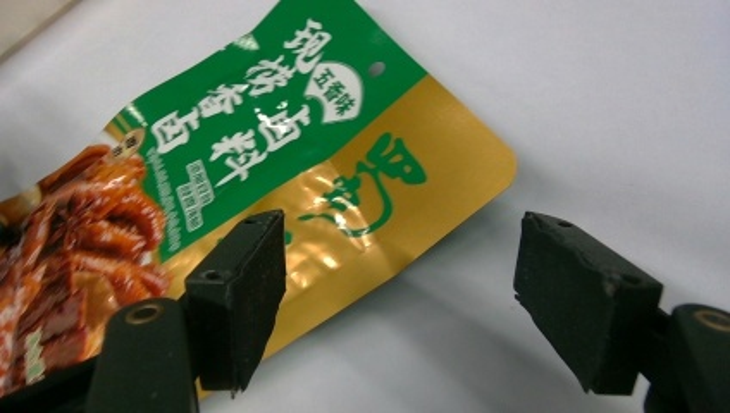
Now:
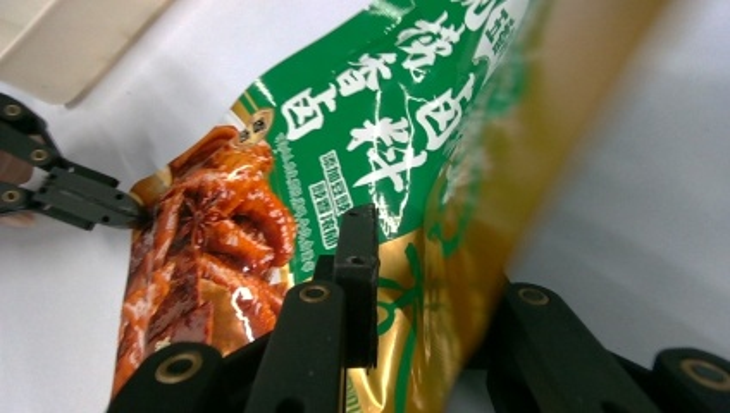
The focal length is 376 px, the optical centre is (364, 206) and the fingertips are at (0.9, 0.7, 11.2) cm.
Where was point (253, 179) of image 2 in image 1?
[127, 186]
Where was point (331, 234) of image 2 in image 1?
[194, 221]
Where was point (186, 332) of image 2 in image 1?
[59, 319]
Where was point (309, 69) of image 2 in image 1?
[174, 96]
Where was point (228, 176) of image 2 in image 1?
[102, 186]
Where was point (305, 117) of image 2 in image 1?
[173, 134]
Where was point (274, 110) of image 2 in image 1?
[145, 130]
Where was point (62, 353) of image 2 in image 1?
out of view
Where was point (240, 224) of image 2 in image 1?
[114, 222]
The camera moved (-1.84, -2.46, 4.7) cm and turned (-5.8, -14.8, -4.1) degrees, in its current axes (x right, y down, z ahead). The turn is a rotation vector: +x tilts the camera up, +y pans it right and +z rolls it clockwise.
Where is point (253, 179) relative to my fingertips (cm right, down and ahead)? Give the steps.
Match in image 1: (127, 186)
Lens distortion: small
Corrected for the turn = (127, 186) rotated by (5.8, 14.8, 4.1) degrees = (247, 140)
Parallax in y = 140 - 179 = -39 px
Pixels from centre = 140 - 206 = -66 px
Depth = (focal length · move down - pixels from centre · move ahead) / parallax = (376 · (-2.46) - (-66) · 4.7) / (-39) = (-924.96 - (-310.2)) / (-39) = -614.76 / (-39) = 15.8 cm
Right of the camera = (x - centre x) · depth / focal length = (253 - 364) · 15.8 / 376 = -4.7 cm
Down from the camera = (y - centre y) · depth / focal length = (179 - 206) · 15.8 / 376 = -1.1 cm
From the fingertips = (right, down, depth) - fingertips = (-4.7, -1.1, 15.8) - (0.9, 0.7, 11.2) = (-5.6, -1.8, 4.6) cm
Would closing now pinch that exact spot? no
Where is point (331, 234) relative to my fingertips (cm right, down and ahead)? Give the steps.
Match in image 1: (194, 221)
Lens distortion: small
Corrected for the turn = (194, 221) rotated by (5.8, 14.8, 4.1) degrees = (301, 175)
Parallax in y = 175 - 234 = -59 px
Pixels from centre = 175 - 206 = -31 px
Depth = (focal length · move down - pixels from centre · move ahead) / parallax = (376 · (-2.46) - (-31) · 4.7) / (-59) = (-924.96 - (-145.7)) / (-59) = -779.26 / (-59) = 13.2 cm
Right of the camera = (x - centre x) · depth / focal length = (331 - 364) · 13.2 / 376 = -1.2 cm
Down from the camera = (y - centre y) · depth / focal length = (234 - 206) · 13.2 / 376 = 1.0 cm
From the fingertips = (right, down, depth) - fingertips = (-1.2, 1.0, 13.2) - (0.9, 0.7, 11.2) = (-2.1, 0.3, 2.0) cm
Would closing now pinch that exact spot? no
